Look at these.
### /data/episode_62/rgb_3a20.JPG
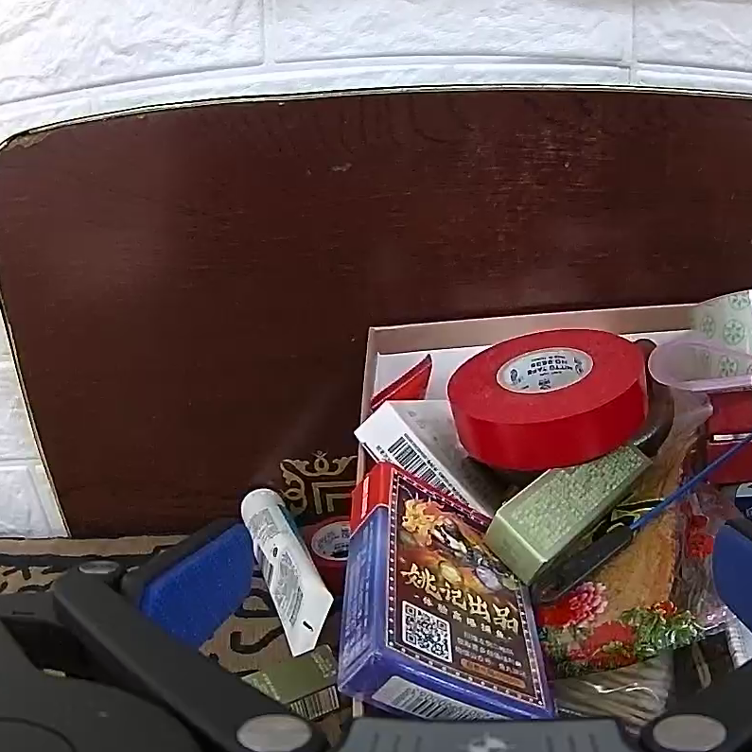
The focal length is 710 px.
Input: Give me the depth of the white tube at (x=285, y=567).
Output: Roughly 13.0 inches
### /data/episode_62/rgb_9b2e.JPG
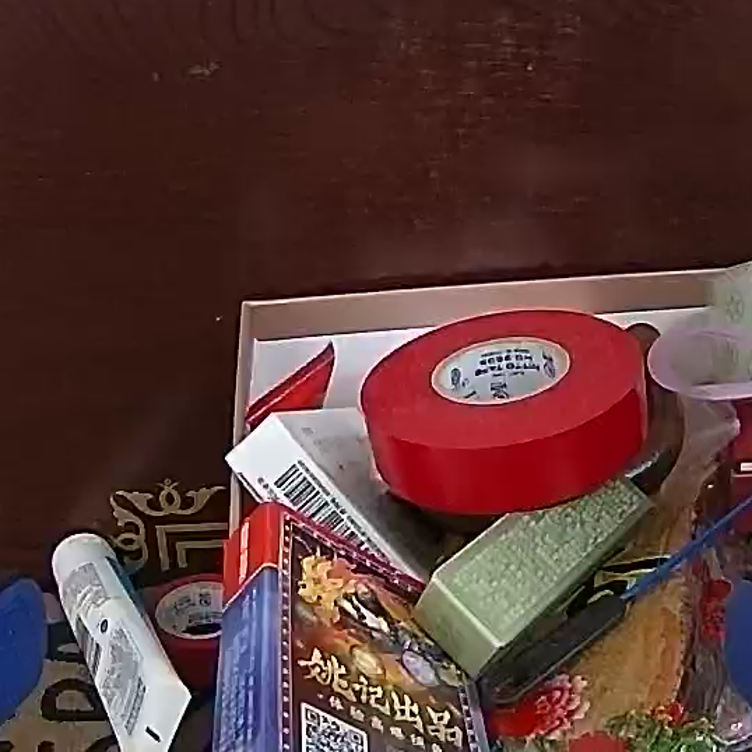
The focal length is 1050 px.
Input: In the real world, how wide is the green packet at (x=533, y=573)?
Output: Roughly 0.9 inches
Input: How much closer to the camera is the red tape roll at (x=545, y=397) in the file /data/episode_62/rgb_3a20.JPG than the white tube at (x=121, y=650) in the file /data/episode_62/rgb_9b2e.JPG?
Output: 4.0 inches
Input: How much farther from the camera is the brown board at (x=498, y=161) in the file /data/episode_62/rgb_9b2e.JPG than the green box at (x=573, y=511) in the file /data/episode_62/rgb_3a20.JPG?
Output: 6.0 inches
